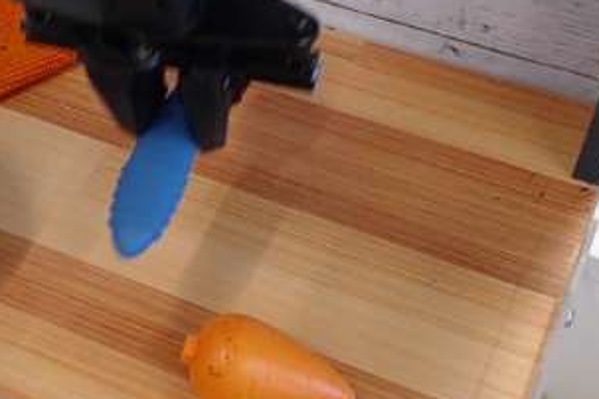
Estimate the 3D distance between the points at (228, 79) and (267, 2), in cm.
2.7
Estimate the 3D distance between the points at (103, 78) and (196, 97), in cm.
3.2
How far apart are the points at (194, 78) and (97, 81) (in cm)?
3.7
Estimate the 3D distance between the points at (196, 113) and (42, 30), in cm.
5.9
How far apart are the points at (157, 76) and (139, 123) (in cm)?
2.0
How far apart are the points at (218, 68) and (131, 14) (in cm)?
3.3
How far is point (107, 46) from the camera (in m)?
0.390
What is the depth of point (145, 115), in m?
0.426
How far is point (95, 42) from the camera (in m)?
0.391
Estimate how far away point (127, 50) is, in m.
0.395
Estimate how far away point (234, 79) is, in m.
0.385
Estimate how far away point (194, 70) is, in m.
0.384
